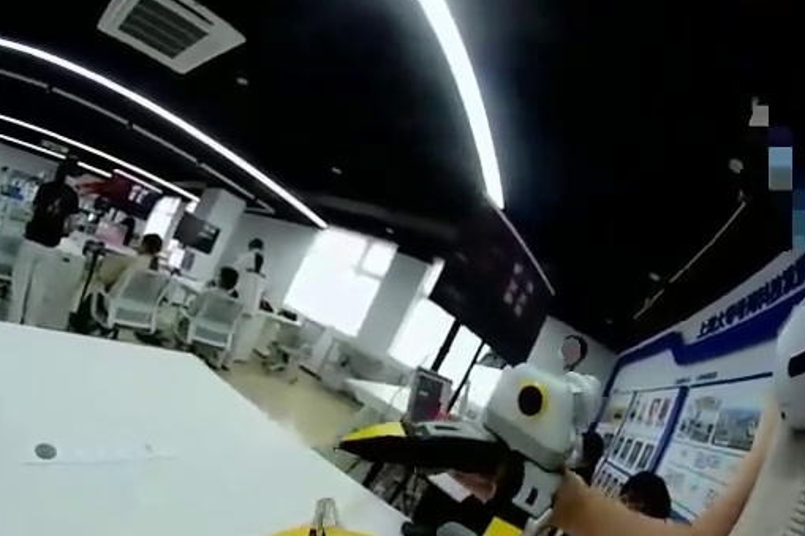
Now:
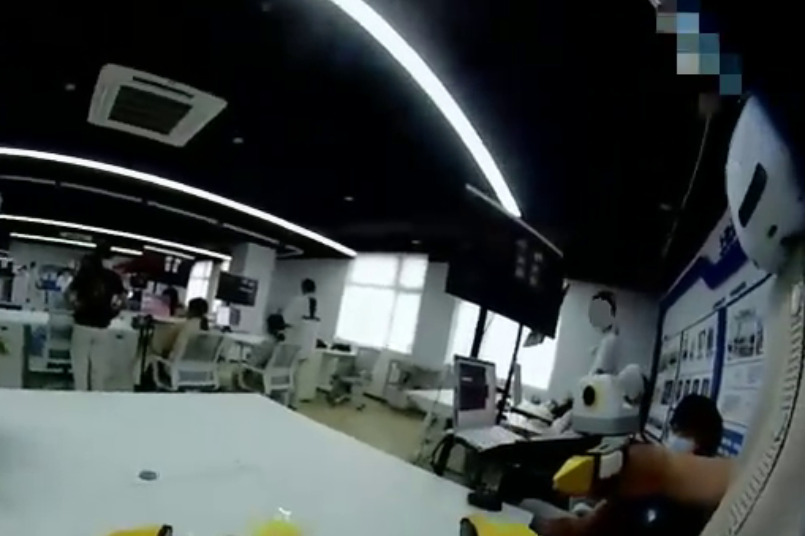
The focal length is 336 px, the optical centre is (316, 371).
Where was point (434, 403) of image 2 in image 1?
[370, 396]
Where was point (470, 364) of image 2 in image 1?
[430, 378]
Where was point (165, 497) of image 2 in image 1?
[57, 487]
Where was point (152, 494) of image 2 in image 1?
[44, 480]
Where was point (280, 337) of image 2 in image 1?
[233, 294]
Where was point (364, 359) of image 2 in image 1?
[308, 332]
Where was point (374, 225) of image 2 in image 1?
[350, 202]
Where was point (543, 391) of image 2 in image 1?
[479, 407]
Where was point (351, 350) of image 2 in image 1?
[297, 320]
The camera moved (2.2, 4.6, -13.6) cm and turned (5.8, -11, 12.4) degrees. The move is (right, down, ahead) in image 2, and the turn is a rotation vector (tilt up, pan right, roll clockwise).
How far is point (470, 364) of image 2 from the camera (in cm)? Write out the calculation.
Same point in image 1: (430, 378)
Lens distortion: too large to triangulate
Depth by eye ≈ 103.6 cm
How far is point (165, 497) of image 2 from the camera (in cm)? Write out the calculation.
Same point in image 1: (57, 487)
Lens distortion: too large to triangulate
Depth by eye ≈ 52.8 cm
